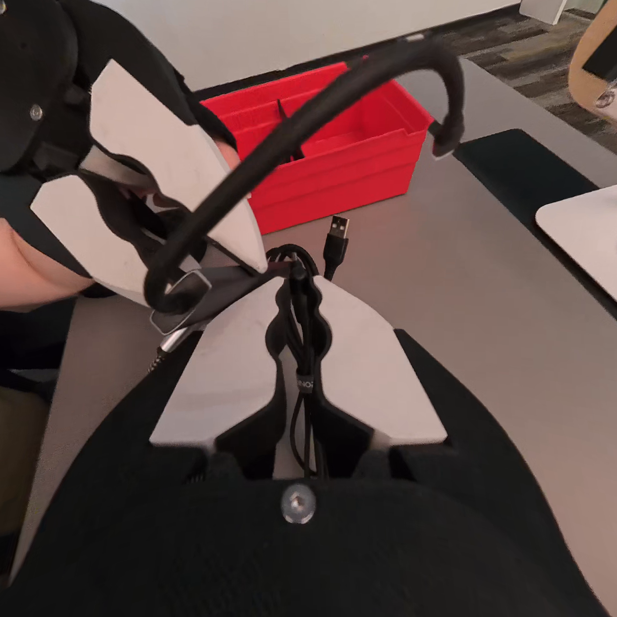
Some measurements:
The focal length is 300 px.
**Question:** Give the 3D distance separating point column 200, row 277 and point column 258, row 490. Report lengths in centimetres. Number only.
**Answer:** 6.2

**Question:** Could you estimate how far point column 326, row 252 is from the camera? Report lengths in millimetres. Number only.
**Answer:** 157

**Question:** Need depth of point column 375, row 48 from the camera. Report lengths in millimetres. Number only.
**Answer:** 2391

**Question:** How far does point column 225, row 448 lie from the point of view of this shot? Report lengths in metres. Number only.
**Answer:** 0.065

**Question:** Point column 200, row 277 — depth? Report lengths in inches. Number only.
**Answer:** 3.6

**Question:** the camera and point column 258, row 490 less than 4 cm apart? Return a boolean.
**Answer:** False

